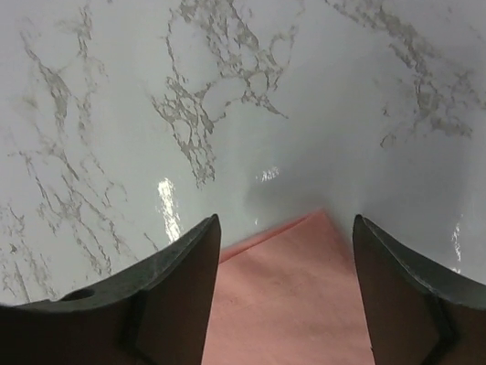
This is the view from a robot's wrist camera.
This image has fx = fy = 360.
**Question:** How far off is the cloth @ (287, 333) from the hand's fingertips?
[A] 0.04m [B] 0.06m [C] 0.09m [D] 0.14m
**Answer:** [B] 0.06m

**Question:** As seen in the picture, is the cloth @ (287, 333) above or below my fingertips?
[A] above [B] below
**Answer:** [B] below

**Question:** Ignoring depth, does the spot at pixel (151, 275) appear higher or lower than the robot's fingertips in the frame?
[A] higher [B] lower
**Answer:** [B] lower

